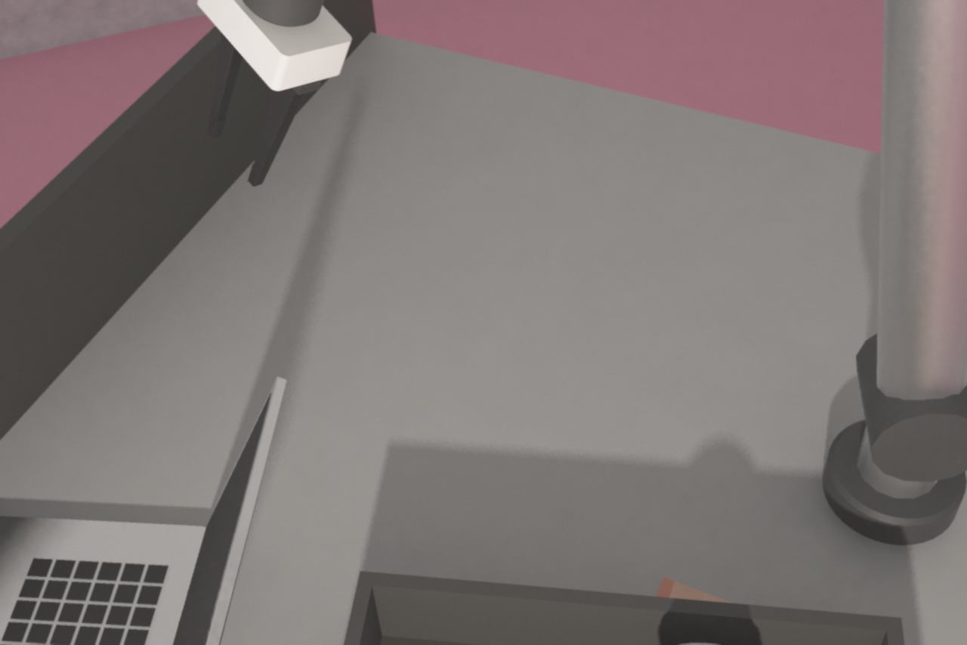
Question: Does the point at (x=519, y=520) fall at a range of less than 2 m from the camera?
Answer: yep

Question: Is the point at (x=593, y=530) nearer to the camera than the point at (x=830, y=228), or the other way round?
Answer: the point at (x=593, y=530)

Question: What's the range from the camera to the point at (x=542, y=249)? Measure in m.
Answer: about 1.23 m

